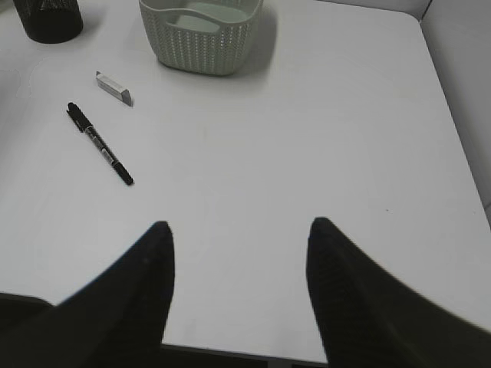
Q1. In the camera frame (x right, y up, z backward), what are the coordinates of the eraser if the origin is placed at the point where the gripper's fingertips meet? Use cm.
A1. (-17.1, 13.1, -34.2)

